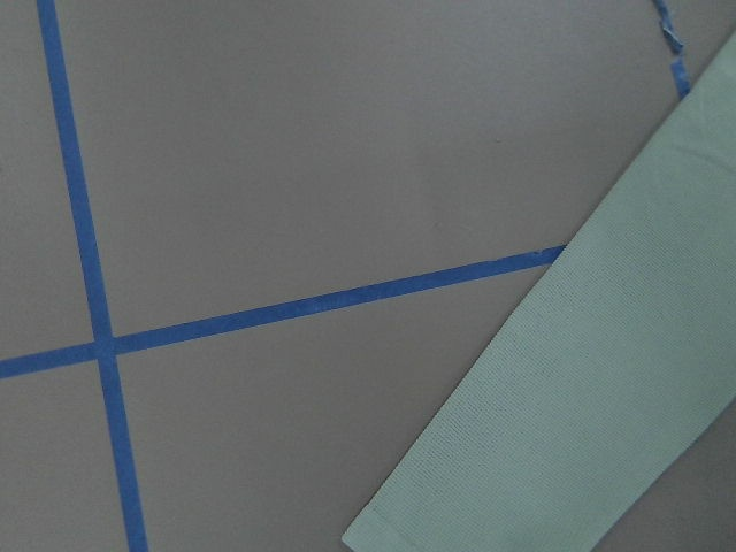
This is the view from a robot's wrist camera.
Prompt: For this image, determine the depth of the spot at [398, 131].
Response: ~33.9 centimeters

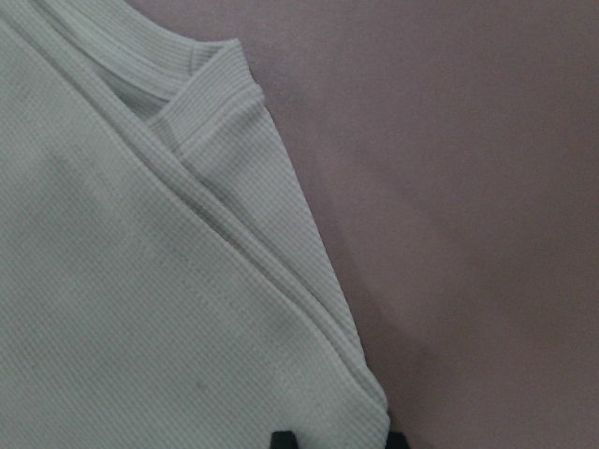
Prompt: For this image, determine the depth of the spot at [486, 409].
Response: ~15.2 centimeters

